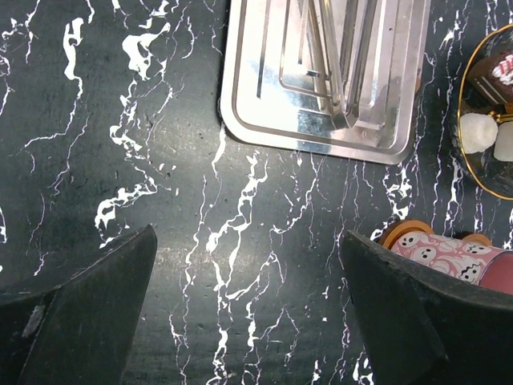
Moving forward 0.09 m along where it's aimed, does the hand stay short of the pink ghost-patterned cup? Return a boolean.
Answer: False
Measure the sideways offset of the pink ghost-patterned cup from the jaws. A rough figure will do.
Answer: Right: 0.22 m.
